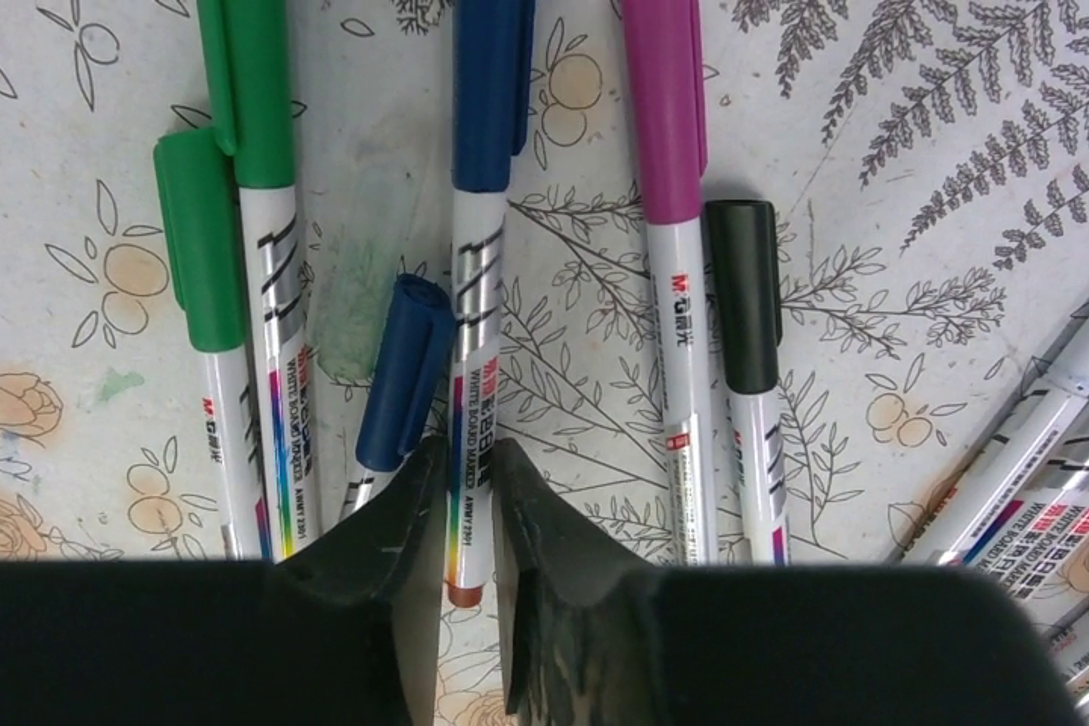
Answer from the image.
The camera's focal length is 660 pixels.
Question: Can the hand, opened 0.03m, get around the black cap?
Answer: Yes.

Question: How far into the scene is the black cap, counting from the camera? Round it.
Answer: 0.12m.

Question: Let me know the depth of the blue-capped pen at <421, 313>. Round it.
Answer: 0.13m.

